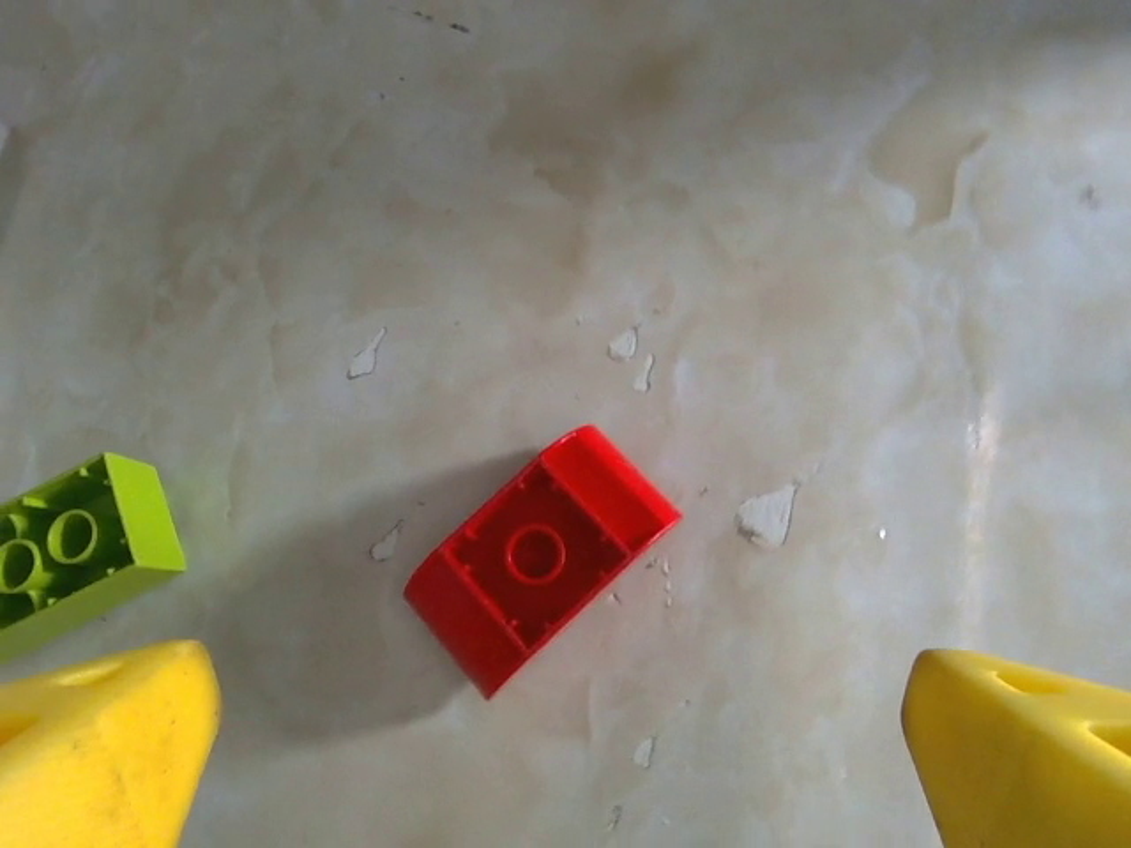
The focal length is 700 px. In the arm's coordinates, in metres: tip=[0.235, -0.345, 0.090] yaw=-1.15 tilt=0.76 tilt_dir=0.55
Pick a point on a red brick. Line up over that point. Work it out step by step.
Red brick: at (539, 557)
Where the gripper would land: (595, 667)
Gap right in the image ≈ -0.011 m
Gap up in the image ≈ 0.024 m
Image right, in the arm's axes = (cos(yaw), sin(yaw)) = (cos(-1.15), sin(-1.15)) = (0.408, -0.913)
Image up, in the arm's axes = (-sin(yaw), cos(yaw)) = (0.913, 0.408)
Move = gap right * image right + gap up * image up = -0.011 * (0.408, -0.913) + 0.024 * (0.913, 0.408) = (0.017, 0.020) m
Goal = tip + move = (0.235, -0.345) + (0.017, 0.020) = (0.252, -0.325) m
Length of the move = sqrt(0.017^2 + 0.020^2) = 0.026 m
Lined up to begin with (within 0.02 m)? 0.026 >= 0.02, so no
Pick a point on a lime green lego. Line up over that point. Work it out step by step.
Lime green lego: at (80, 548)
Where the gripper would land: (595, 667)
Gap right in the image ≈ -0.126 m
Gap up in the image ≈ 0.026 m
Image right, in the arm's axes = (cos(yaw), sin(yaw)) = (cos(-1.15), sin(-1.15)) = (0.408, -0.913)
Image up, in the arm's axes = (-sin(yaw), cos(yaw)) = (0.913, 0.408)
Move = gap right * image right + gap up * image up = -0.126 * (0.408, -0.913) + 0.026 * (0.913, 0.408) = (-0.028, 0.126) m
Goal = tip + move = (0.235, -0.345) + (-0.028, 0.126) = (0.207, -0.219) m
Length of the move = sqrt((-0.028)^2 + 0.126^2) = 0.129 m
Lined up to begin with (within 0.02 m)? 0.129 >= 0.02, so no
